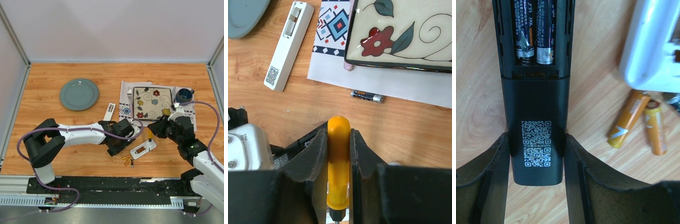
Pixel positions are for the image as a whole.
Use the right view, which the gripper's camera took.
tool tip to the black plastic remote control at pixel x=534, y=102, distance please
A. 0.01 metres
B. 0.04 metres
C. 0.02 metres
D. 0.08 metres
B
